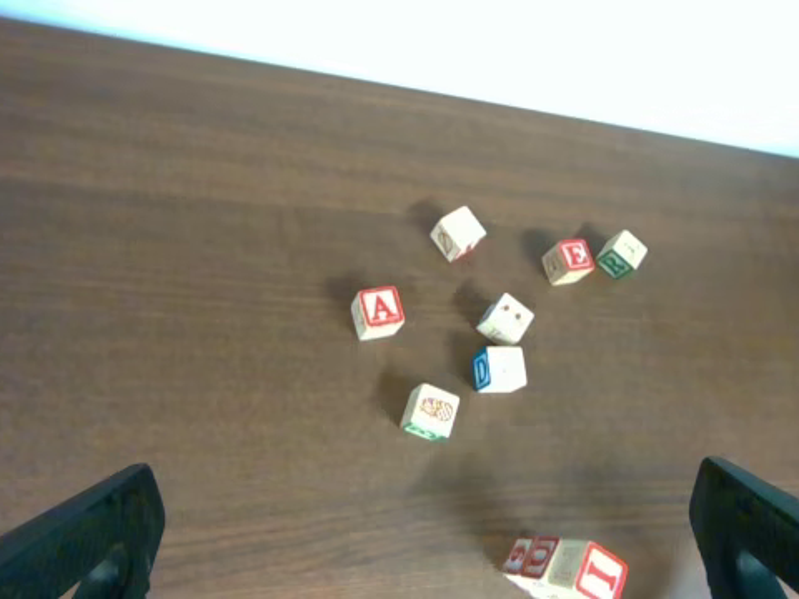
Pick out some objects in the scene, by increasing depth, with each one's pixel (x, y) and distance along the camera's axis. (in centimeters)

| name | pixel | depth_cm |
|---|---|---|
| white letter block | [553, 568] | 33.7 |
| white letter block | [430, 415] | 38.7 |
| white letter block | [377, 313] | 40.4 |
| white letter block | [496, 368] | 41.9 |
| white letter block | [506, 320] | 43.8 |
| white letter block | [458, 232] | 45.7 |
| white letter block | [570, 262] | 48.3 |
| white letter block | [623, 253] | 50.8 |

